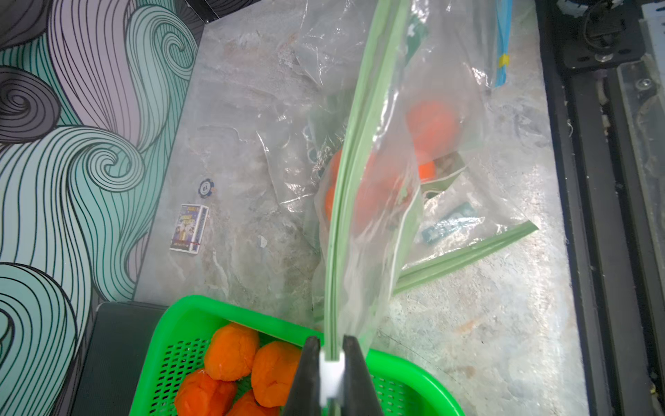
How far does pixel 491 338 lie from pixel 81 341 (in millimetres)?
652

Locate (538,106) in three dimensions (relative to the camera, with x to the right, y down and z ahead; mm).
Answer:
(257, -120, 287)

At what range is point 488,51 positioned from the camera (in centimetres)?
32.4

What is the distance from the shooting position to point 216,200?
0.46 metres

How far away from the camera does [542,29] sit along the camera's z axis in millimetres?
305

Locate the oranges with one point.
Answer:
(432, 126)

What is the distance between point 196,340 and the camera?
1.102 feet

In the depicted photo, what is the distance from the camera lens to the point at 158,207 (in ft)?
1.76

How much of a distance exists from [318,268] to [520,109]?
0.33 meters

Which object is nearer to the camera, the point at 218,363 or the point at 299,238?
the point at 218,363

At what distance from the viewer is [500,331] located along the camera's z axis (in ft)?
0.82

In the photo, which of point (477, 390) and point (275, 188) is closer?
point (477, 390)

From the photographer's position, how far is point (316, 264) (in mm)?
350

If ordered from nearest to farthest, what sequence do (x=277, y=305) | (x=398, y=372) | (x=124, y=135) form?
(x=398, y=372)
(x=277, y=305)
(x=124, y=135)

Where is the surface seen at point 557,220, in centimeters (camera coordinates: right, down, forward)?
(24.9, 1.1, 25.4)

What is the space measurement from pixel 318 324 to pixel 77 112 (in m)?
0.56

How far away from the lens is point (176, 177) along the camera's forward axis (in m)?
0.52

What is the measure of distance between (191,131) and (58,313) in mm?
391
